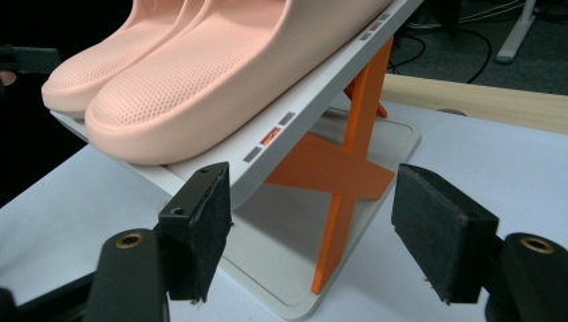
- distance camera the surface at (40, 193)
(Unit: millimeters)
- roughly 489mm
- distance camera the surface at (490, 43)
(Unit: millimeters)
- roughly 1508mm
- distance camera the surface at (245, 61)
(Unit: millimeters)
- roughly 145mm
